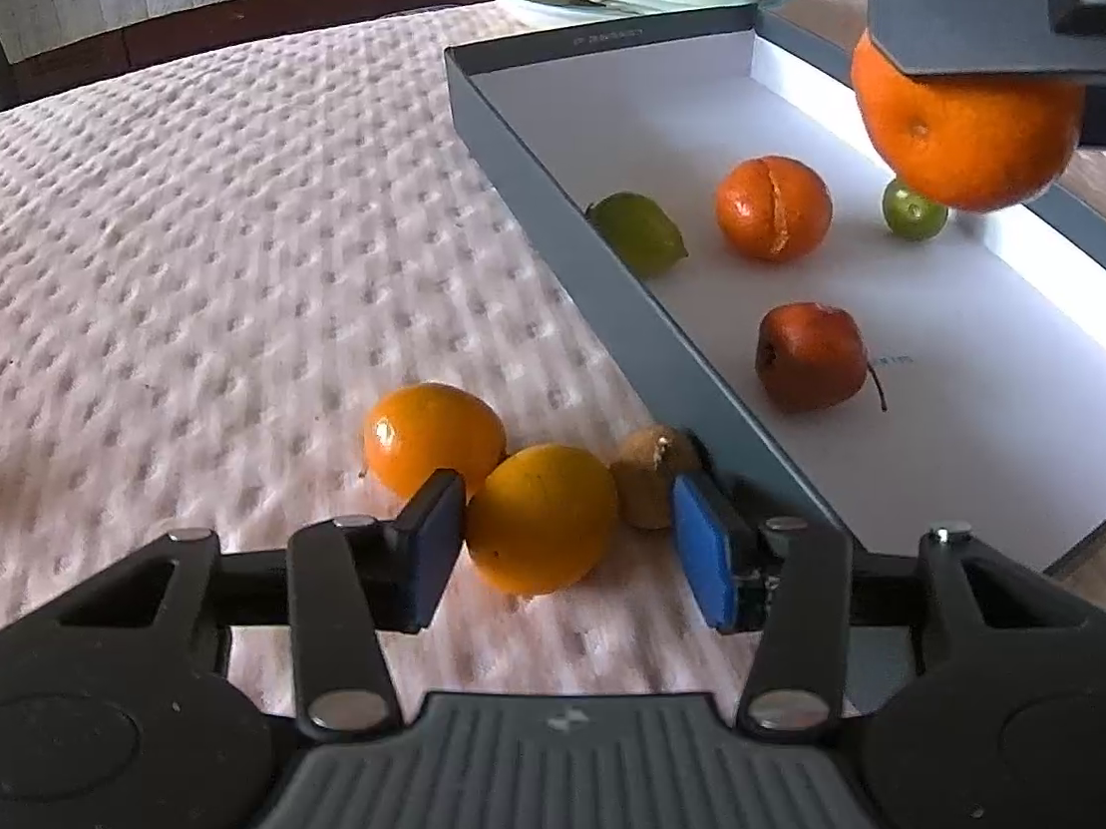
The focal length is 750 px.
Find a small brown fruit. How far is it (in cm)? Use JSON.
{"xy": [652, 456], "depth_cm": 17.3}
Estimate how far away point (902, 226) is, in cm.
26.5
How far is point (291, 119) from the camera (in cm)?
36.3
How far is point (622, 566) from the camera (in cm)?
17.3
